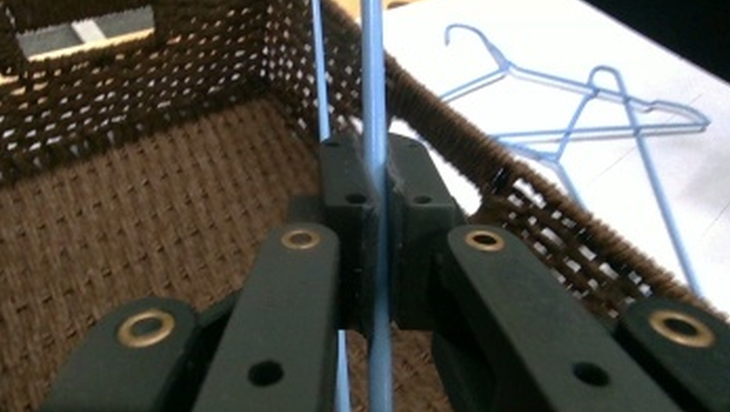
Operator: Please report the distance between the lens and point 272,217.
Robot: 31.1 centimetres
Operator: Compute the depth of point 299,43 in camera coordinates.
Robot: 32.8 centimetres
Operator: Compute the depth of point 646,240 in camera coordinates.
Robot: 38.8 centimetres
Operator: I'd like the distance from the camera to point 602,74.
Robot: 55.1 centimetres
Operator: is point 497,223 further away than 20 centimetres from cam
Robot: yep
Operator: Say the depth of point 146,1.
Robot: 28.1 centimetres
